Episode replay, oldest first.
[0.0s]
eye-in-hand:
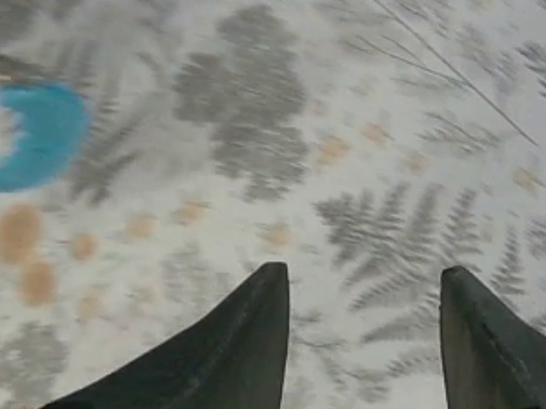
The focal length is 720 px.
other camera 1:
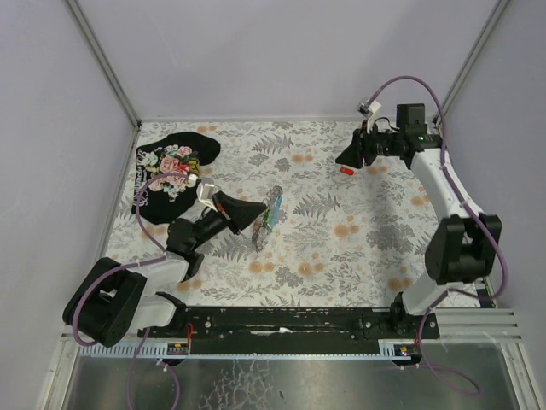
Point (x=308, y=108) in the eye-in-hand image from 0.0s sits 423 millimeters from the camera.
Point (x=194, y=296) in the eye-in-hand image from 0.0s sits 427 millimeters from the camera.
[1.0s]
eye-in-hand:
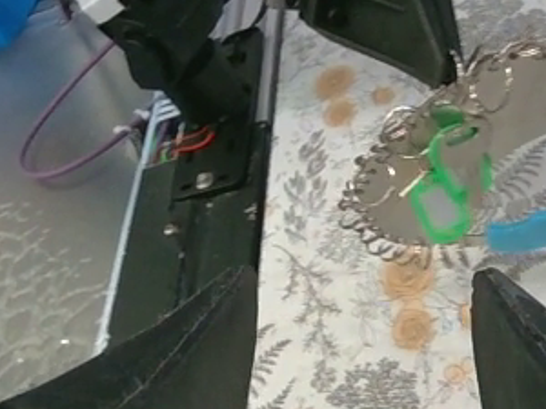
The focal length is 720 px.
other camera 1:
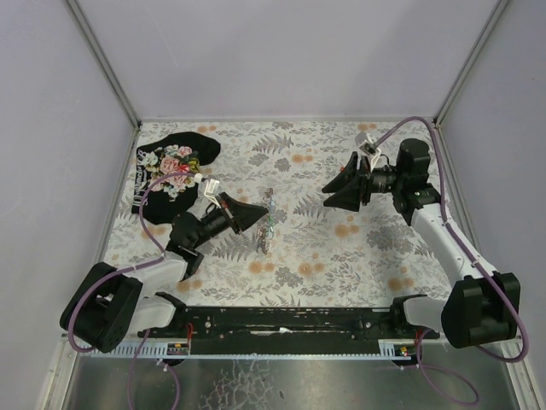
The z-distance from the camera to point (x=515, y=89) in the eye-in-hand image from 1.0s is 263 millimeters.
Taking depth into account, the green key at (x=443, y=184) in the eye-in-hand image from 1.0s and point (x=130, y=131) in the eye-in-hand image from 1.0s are 464 millimeters apart.
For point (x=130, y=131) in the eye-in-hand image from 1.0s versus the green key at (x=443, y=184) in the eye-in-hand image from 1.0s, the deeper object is point (x=130, y=131) in the eye-in-hand image from 1.0s.
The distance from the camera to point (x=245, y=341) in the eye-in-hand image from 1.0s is 135 millimeters.
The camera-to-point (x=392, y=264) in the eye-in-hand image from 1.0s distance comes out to 483 millimeters.
